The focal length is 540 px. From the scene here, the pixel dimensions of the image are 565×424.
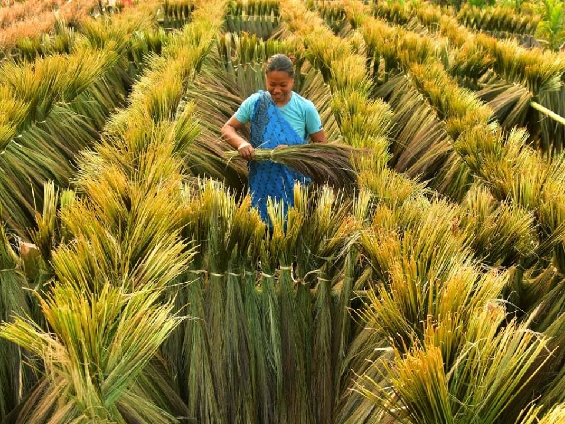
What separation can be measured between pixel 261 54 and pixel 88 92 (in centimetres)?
148

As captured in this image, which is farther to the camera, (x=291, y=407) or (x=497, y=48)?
(x=497, y=48)

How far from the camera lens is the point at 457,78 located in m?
3.93

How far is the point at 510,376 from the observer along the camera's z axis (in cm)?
100

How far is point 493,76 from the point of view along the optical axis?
4084 mm

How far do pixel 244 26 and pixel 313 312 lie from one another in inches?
237

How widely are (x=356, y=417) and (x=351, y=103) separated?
2.01m

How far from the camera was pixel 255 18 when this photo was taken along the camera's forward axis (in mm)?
6970

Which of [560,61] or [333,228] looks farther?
[560,61]

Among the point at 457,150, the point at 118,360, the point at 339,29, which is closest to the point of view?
the point at 118,360

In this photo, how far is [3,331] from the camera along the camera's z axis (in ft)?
3.64

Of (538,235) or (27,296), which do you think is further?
(538,235)

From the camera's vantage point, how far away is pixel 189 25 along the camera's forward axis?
485cm

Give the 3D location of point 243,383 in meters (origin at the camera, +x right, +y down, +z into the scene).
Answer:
(-0.10, 0.46, 1.44)

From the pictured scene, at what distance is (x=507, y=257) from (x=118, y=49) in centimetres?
366

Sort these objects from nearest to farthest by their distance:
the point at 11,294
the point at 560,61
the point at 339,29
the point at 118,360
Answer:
the point at 118,360
the point at 11,294
the point at 560,61
the point at 339,29

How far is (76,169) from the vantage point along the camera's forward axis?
278 centimetres

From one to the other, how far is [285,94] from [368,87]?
1028 millimetres

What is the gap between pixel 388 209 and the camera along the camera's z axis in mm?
1664

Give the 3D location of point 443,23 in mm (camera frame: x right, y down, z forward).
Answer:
(1799, -2103, 6067)

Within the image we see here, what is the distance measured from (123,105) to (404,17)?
177 inches

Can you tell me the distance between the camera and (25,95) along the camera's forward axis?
270cm

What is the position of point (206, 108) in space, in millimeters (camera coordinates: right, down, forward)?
(-470, -641, 3305)
